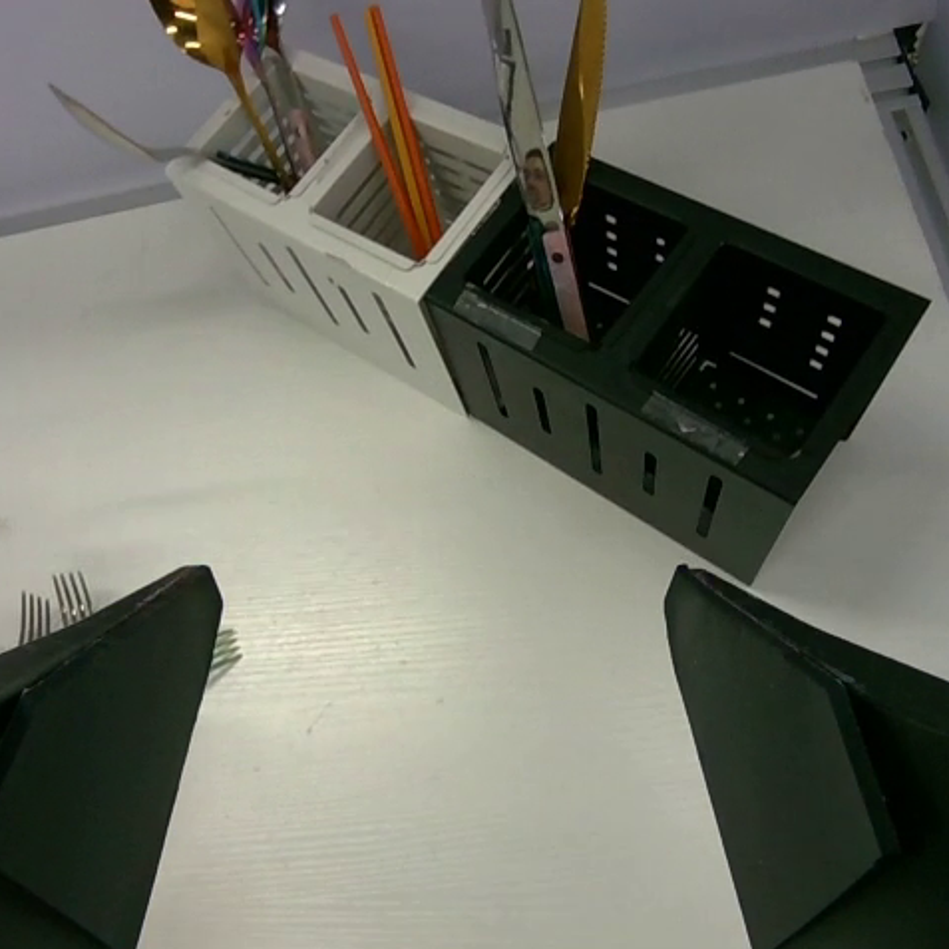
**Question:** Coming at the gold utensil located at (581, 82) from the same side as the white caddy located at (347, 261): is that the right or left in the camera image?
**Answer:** left

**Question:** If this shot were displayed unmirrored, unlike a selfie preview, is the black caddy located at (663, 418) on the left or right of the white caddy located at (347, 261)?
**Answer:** right

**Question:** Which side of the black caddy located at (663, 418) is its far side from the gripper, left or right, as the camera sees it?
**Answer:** right

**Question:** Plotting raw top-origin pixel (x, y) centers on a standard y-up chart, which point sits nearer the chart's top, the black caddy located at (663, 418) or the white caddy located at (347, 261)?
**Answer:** the black caddy

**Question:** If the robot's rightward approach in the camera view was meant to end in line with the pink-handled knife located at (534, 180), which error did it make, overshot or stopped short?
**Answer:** stopped short

